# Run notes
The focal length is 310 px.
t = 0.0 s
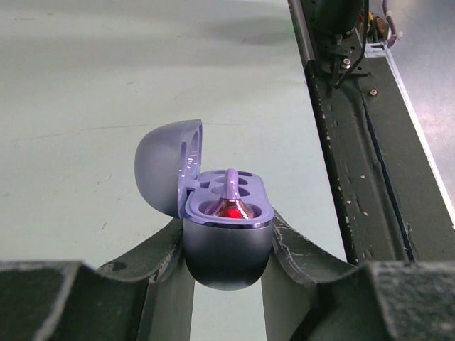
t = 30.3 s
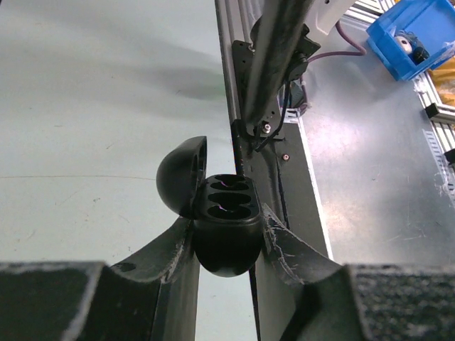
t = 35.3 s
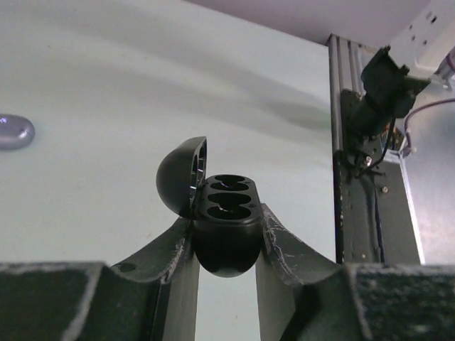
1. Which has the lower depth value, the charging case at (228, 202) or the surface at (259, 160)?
The charging case at (228, 202)
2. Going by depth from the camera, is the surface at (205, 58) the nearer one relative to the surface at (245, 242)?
No
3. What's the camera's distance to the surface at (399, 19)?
0.683 metres
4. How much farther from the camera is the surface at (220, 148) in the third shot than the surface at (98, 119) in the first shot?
0.104 metres
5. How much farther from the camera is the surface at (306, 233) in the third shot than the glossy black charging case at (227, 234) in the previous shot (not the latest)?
0.319 metres
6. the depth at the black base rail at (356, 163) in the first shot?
0.356 metres
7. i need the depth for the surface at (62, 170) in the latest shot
0.392 metres
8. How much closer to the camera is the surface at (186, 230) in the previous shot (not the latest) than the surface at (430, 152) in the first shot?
0.266 metres
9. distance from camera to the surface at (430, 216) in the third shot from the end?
0.328 metres
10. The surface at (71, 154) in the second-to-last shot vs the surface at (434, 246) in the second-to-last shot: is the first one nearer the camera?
Yes
